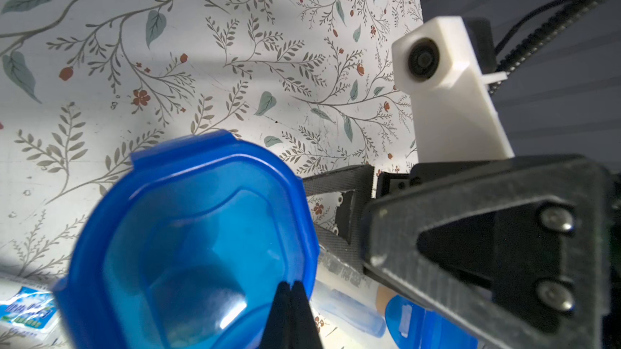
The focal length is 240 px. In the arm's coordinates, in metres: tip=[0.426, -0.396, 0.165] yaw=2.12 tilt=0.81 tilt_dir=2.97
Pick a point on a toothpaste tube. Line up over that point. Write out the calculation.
Toothpaste tube: at (14, 301)
Where the gripper would land: (193, 232)
Gap right in the picture ≈ -0.105 m
Gap up in the picture ≈ -0.026 m
Picture right, in the arm's axes = (cos(yaw), sin(yaw)) = (cos(2.12), sin(2.12)) = (-0.522, 0.853)
Picture up, in the arm's axes = (-sin(yaw), cos(yaw)) = (-0.853, -0.522)
Move = gap right × picture right + gap up × picture up = -0.105 × (-0.522, 0.853) + (-0.026) × (-0.853, -0.522) = (0.077, -0.076) m
New position = tip + move = (0.426, -0.396) + (0.077, -0.076) = (0.503, -0.472) m
Length of the move = √(0.077² + (-0.076)²) = 0.108 m
Lined up before the move (within 0.02 m)? 0.108 ≥ 0.02, so no
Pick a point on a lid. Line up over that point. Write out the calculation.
Lid: at (441, 347)
Where the gripper would land: (193, 232)
Gap right in the picture ≈ 0.120 m
Gap up in the picture ≈ -0.059 m
Picture right, in the arm's axes = (cos(yaw), sin(yaw)) = (cos(2.12), sin(2.12)) = (-0.522, 0.853)
Picture up, in the arm's axes = (-sin(yaw), cos(yaw)) = (-0.853, -0.522)
Move = gap right × picture right + gap up × picture up = 0.120 × (-0.522, 0.853) + (-0.059) × (-0.853, -0.522) = (-0.012, 0.133) m
New position = tip + move = (0.426, -0.396) + (-0.012, 0.133) = (0.414, -0.263) m
Length of the move = √((-0.012)² + 0.133²) = 0.134 m
Lined up before the move (within 0.02 m)? 0.134 ≥ 0.02, so no
